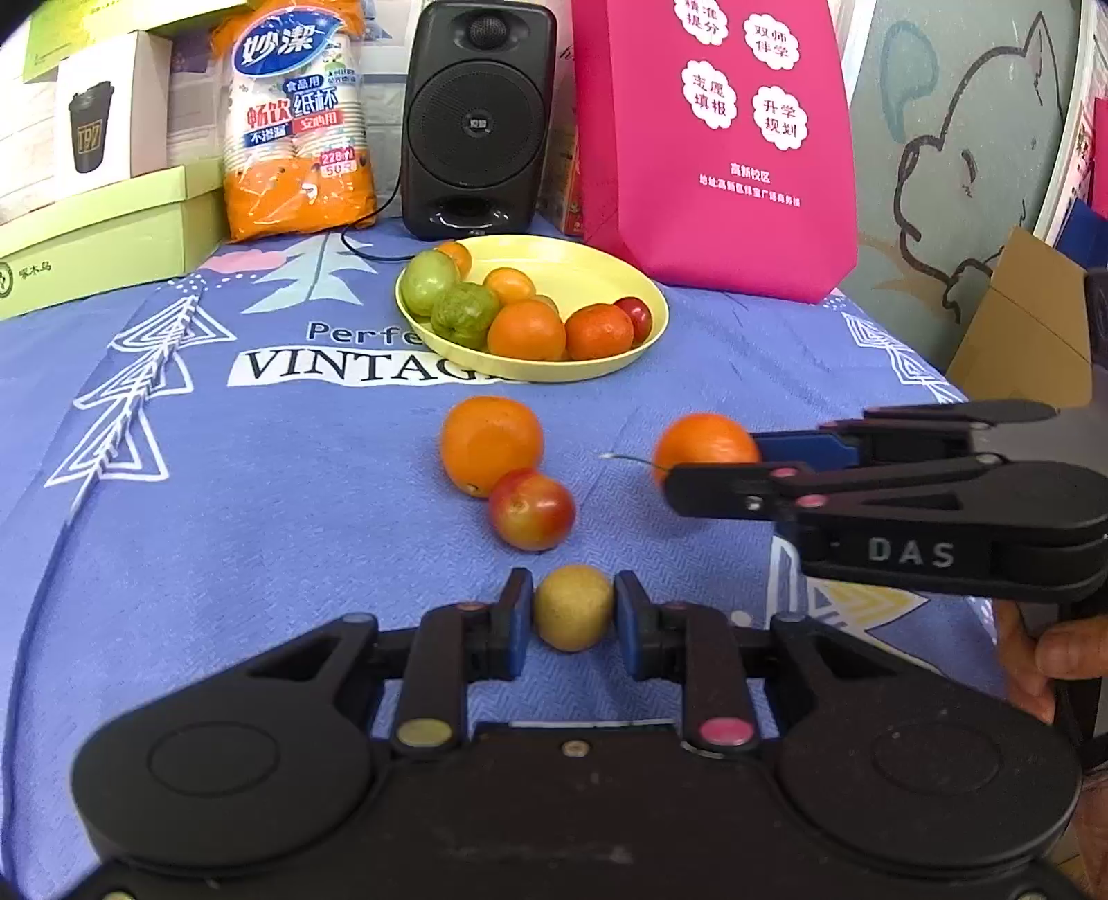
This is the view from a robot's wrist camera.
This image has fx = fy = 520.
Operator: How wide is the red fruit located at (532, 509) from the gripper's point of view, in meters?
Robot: roughly 0.03 m
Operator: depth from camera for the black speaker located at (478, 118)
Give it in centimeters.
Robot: 36 cm from the camera.
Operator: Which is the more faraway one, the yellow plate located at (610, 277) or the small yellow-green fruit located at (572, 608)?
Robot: Looks like the yellow plate.
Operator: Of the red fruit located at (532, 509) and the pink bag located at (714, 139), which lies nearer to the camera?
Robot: The red fruit is closer to the camera.
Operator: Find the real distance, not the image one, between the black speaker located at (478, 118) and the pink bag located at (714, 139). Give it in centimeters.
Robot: I'd say 21 cm.
